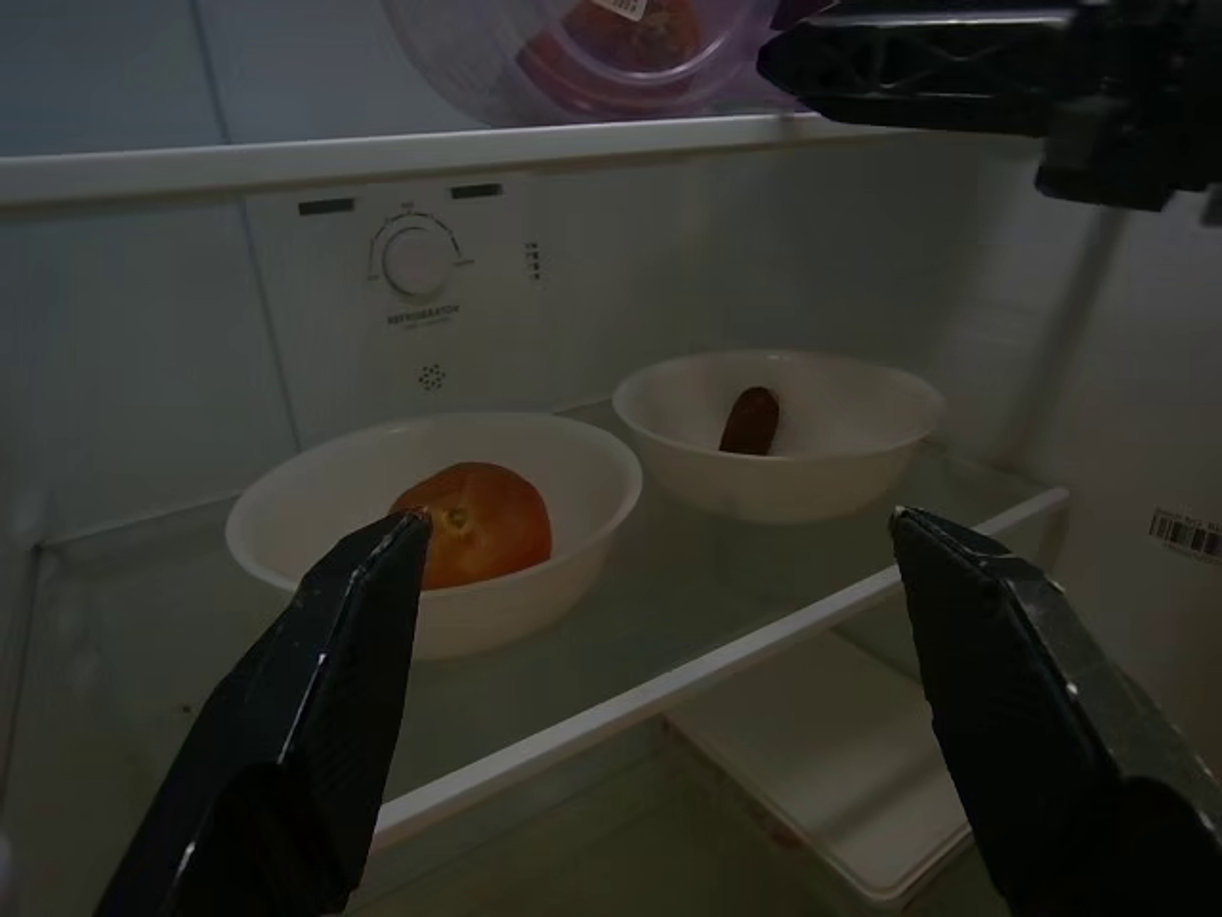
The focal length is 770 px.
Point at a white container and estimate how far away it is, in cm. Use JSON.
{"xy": [854, 419], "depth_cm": 41.2}
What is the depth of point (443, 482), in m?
0.298
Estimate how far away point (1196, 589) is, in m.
0.343
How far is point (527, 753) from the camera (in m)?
0.243
